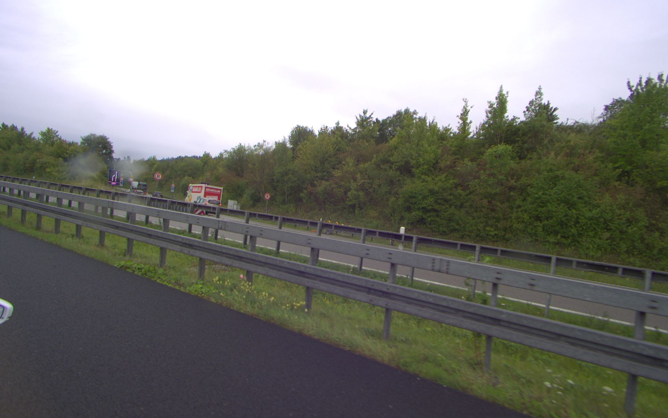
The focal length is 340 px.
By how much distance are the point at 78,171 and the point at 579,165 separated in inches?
2280

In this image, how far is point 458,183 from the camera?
94.5 ft

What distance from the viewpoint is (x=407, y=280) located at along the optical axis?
25.7 feet

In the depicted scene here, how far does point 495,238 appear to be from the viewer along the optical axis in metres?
25.2

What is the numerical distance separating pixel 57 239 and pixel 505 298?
10862mm

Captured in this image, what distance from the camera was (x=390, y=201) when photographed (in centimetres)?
3213

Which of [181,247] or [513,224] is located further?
[513,224]

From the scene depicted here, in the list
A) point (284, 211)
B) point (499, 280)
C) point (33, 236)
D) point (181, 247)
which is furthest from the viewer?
point (284, 211)

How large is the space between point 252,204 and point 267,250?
142ft

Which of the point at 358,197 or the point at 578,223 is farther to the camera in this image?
the point at 358,197

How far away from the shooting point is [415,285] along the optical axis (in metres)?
7.61

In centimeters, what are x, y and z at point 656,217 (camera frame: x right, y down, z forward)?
(2035, -8, 2175)

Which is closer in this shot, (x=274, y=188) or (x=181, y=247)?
(x=181, y=247)

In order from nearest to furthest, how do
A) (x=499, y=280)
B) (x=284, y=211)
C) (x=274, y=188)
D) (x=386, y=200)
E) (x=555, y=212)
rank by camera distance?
(x=499, y=280)
(x=555, y=212)
(x=386, y=200)
(x=284, y=211)
(x=274, y=188)

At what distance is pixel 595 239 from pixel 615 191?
11.8 ft

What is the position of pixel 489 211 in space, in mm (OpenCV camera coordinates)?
(11560, -507, 25811)

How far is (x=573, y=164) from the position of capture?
2414cm

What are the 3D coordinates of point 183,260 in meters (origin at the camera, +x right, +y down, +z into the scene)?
(-4.29, 1.13, 9.67)

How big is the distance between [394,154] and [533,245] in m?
18.3

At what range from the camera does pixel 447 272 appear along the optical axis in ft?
13.8

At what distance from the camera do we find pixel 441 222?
28.3 metres

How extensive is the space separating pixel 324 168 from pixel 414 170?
13287 millimetres

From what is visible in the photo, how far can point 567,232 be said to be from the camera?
22.8 metres
